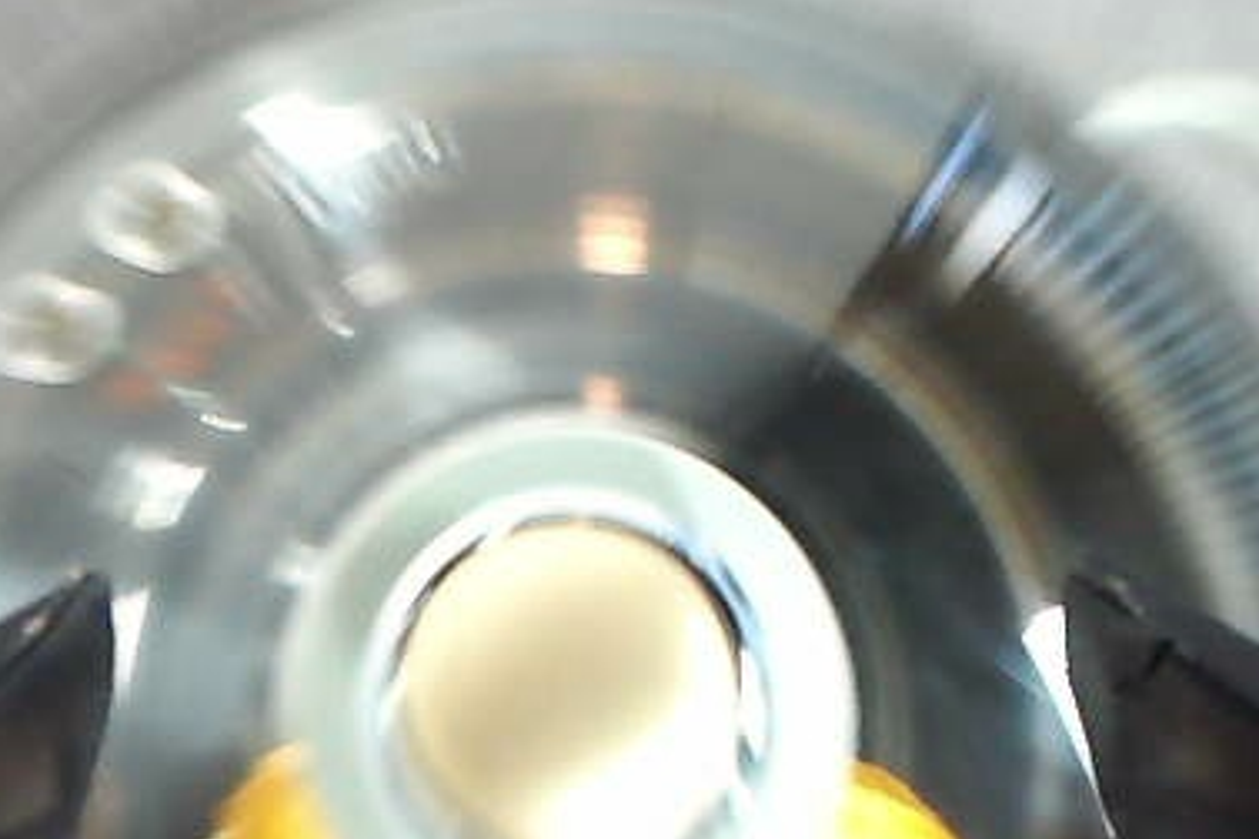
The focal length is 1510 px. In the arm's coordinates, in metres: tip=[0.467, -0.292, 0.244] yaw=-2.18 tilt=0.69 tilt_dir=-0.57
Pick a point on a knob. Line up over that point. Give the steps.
Knob: pixel (569, 670)
Spot straight below the gripper: (602, 662)
Offset right in the image ≈ -0.004 m
Offset up in the image ≈ -0.001 m
Image right, in the arm's axes = (cos(yaw), sin(yaw)) = (cos(-2.18), sin(-2.18)) = (-0.572, -0.820)
Image up, in the arm's axes = (-sin(yaw), cos(yaw)) = (0.820, -0.572)
Move = offset right × image right + offset up × image up = -0.004 × (-0.572, -0.820) + (-0.001) × (0.820, -0.572) = (0.001, 0.004) m
Target = tip + move = (0.467, -0.292) + (0.001, 0.004) = (0.468, -0.288) m
Length of the move = √(0.001² + 0.004²) = 0.004 m
Lined up to begin with (within 0.02 m)? 0.004 < 0.02, so yes
